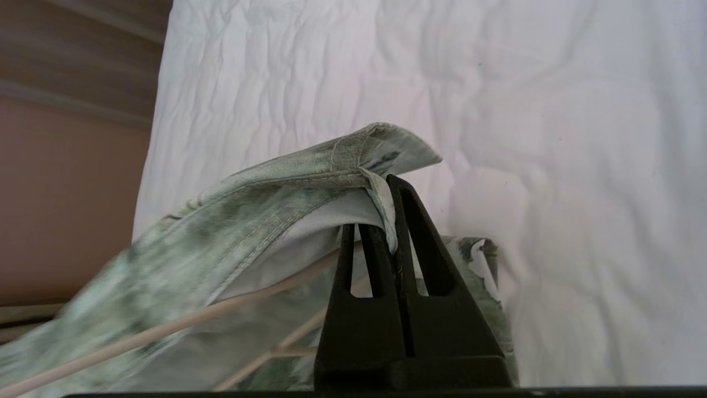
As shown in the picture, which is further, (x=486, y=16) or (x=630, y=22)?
(x=486, y=16)

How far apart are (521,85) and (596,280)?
0.412ft

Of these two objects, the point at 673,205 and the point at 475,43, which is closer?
the point at 673,205

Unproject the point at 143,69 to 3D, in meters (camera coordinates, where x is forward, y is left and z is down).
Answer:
(1.349, 0.807, -0.499)

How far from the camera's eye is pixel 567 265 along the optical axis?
0.206 meters

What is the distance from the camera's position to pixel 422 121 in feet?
0.936

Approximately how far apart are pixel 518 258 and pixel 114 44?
1532mm

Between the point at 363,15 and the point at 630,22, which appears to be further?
the point at 363,15

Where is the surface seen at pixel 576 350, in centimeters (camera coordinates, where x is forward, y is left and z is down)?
(20.4, -12.8, 8.6)

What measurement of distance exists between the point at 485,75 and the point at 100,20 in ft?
4.790

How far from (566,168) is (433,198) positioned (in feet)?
0.311

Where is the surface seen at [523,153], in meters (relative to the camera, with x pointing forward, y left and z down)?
(0.229, -0.108, -0.030)

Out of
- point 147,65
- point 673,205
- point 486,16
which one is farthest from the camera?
point 147,65

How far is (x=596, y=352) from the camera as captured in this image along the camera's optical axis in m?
0.198

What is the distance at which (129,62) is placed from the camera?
4.297ft

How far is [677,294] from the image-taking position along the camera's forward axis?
17.7 centimetres

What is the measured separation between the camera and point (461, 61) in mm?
261

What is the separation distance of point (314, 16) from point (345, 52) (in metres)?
0.087

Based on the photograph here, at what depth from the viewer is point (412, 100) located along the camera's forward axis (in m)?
0.293

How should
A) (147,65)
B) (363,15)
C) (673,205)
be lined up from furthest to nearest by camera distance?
(147,65)
(363,15)
(673,205)

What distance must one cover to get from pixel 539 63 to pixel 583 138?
2.14 inches

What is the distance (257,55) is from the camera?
0.505 meters

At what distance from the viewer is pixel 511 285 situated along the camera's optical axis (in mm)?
226
